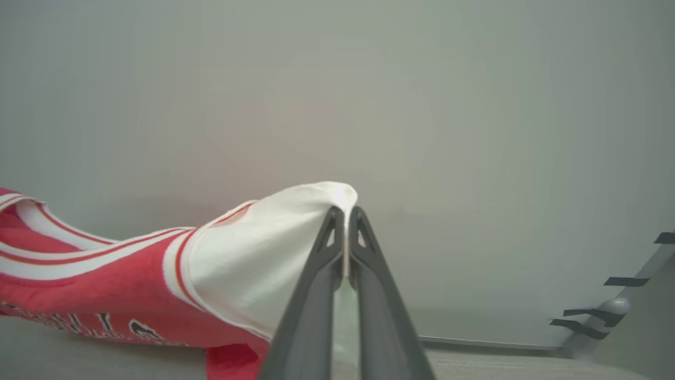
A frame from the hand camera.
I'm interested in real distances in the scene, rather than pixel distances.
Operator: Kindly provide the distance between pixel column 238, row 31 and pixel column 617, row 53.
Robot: 37 centimeters
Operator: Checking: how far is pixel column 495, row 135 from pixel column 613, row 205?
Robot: 20 centimeters
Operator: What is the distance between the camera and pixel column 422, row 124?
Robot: 29 centimeters
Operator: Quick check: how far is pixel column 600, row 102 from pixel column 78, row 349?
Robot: 61 centimeters
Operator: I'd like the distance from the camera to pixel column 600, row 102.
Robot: 26 centimeters
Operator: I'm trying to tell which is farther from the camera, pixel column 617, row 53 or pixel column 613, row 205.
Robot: pixel column 613, row 205
